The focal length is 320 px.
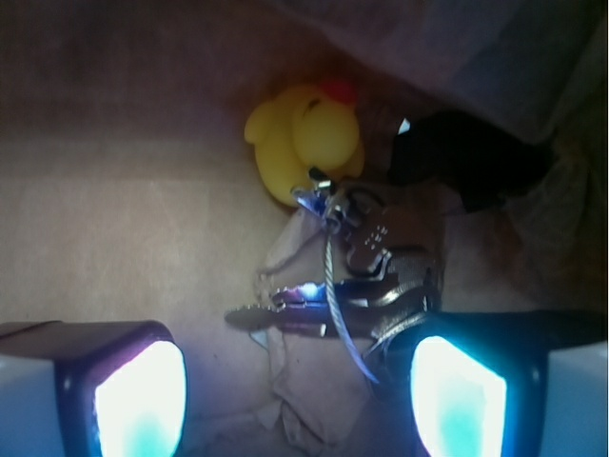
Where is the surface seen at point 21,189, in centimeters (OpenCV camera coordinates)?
(-7.0, -1.1, 7.7)

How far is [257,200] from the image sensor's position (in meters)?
0.095

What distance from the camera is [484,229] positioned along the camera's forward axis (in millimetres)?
89

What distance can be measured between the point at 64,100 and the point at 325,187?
73 millimetres

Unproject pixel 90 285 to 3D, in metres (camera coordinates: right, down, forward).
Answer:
(-0.050, 0.013, 0.076)

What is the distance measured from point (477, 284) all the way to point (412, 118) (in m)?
0.054

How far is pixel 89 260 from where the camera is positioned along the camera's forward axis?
0.078 metres

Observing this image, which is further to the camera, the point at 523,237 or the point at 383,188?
the point at 383,188

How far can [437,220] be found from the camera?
3.75 inches

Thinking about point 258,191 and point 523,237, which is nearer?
point 523,237

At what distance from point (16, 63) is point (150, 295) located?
69 mm

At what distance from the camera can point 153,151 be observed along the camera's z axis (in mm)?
88

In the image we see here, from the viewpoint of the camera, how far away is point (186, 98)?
87mm

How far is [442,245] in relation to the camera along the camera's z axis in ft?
0.311

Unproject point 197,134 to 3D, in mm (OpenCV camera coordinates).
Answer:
(-27, -29, 91)

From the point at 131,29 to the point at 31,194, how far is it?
0.163 ft

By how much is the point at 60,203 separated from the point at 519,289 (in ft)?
0.424

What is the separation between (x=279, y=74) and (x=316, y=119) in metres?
0.020

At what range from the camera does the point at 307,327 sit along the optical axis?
0.283 feet

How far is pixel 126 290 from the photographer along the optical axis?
0.078 m
